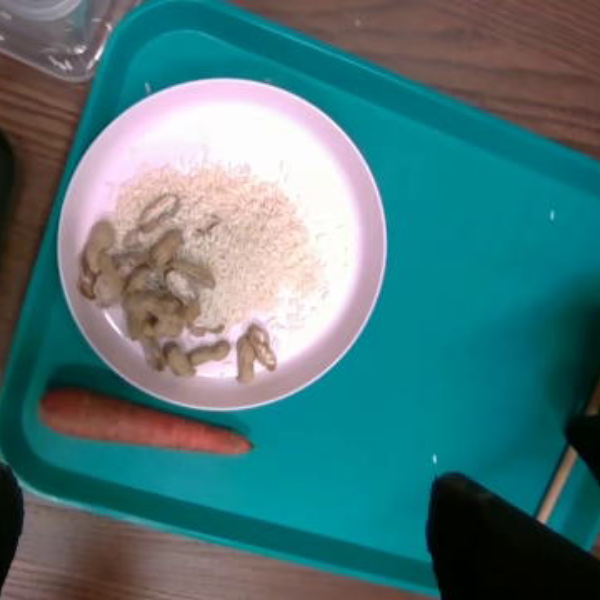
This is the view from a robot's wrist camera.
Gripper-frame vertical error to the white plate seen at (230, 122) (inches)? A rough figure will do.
Up 1 inch.

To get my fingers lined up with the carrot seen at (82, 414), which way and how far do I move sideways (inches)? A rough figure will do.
Left 3 inches.

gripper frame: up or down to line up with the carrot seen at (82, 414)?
It's down in the gripper's frame.

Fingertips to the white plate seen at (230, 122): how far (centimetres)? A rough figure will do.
Approx. 25 centimetres.

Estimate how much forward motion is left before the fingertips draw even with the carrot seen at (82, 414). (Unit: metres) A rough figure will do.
Approx. 0.17 metres.

